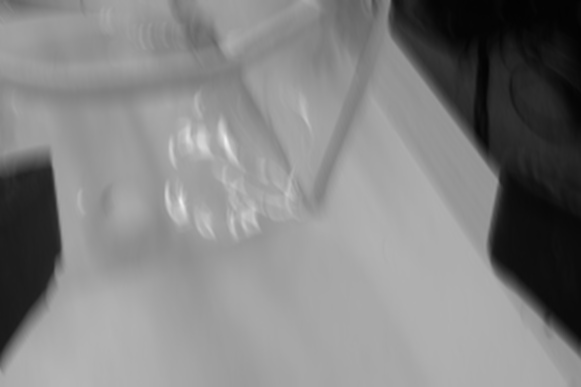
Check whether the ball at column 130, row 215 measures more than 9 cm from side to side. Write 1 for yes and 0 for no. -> 0
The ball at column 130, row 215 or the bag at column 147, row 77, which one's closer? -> the bag
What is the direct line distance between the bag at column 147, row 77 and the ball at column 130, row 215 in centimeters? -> about 18.3 cm
